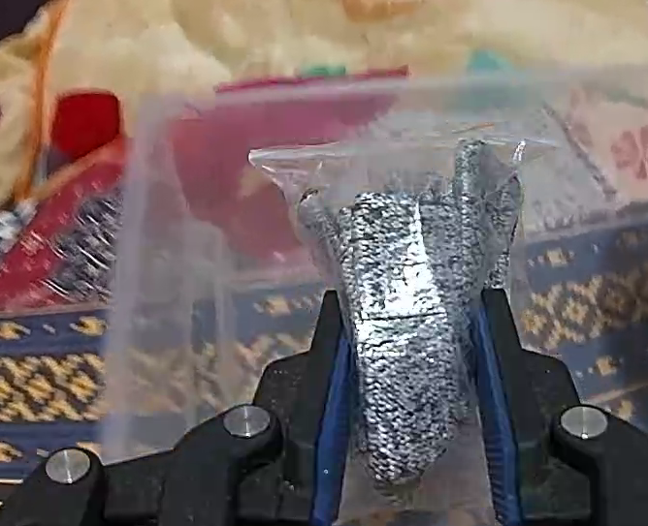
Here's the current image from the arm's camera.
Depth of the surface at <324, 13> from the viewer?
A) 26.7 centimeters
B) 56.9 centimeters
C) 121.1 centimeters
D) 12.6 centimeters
B
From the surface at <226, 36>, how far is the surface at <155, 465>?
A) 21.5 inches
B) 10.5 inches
A
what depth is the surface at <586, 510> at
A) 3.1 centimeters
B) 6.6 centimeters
B
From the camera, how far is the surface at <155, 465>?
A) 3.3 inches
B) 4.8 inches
A
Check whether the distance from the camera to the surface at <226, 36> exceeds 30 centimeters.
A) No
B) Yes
B
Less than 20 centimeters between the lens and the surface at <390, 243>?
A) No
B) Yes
B
